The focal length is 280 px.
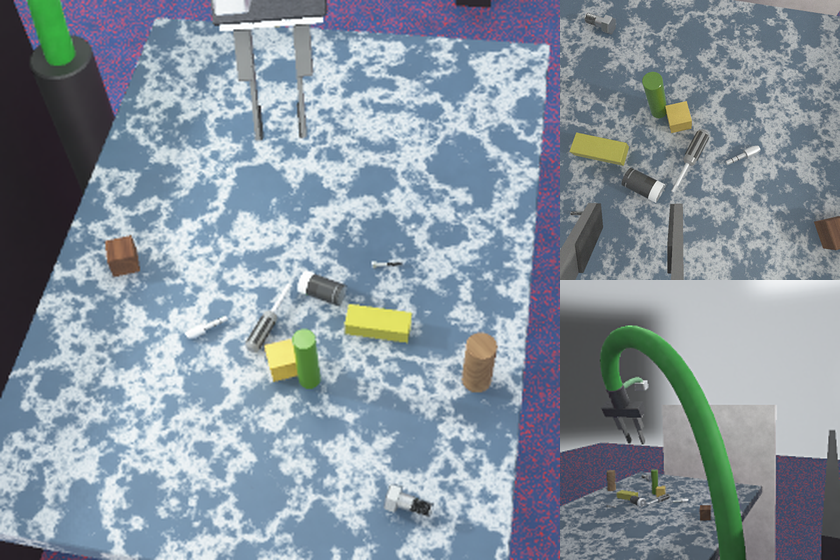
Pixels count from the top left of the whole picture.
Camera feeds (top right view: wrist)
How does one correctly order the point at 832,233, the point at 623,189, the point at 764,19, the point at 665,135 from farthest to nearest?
the point at 764,19 → the point at 665,135 → the point at 623,189 → the point at 832,233

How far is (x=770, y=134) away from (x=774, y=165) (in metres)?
0.045

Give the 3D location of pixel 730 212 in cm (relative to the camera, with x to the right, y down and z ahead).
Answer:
(3.9, 9.3, 36.3)

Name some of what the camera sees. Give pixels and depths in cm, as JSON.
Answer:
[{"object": "block", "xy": [600, 148], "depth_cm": 35.8}, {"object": "cylinder", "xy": [655, 94], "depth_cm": 32.7}, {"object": "cube", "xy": [678, 117], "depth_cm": 36.8}, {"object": "screwdriver", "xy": [692, 154], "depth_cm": 36.6}, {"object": "plug", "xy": [745, 153], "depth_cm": 37.9}, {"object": "battery", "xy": [643, 184], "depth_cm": 34.2}]

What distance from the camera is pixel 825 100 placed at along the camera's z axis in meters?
0.419

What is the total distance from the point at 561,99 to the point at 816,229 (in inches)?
15.59

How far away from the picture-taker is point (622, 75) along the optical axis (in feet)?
1.368

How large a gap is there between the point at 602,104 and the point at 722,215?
0.232m

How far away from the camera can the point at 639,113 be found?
399mm

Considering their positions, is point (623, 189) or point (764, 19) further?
point (764, 19)

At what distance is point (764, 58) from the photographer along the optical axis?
437 mm

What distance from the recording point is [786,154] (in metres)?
0.391

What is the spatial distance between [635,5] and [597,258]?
0.392 meters

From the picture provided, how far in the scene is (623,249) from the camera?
0.342 metres

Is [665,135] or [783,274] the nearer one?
[783,274]

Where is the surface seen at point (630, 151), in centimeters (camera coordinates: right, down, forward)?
(-9.7, 1.6, 38.1)

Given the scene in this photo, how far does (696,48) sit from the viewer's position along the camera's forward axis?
437 mm

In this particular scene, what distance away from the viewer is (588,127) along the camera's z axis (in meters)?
0.389
